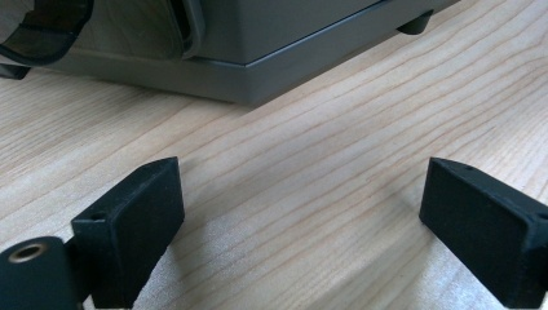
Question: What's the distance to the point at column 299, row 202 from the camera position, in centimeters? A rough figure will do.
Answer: 10 cm

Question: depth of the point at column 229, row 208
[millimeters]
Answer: 96 mm

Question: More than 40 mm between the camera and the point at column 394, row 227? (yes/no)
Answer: Yes

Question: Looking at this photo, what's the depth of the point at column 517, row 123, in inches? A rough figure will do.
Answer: 4 in

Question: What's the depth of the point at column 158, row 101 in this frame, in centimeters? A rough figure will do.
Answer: 12 cm

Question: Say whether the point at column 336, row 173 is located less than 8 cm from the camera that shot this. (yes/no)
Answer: No

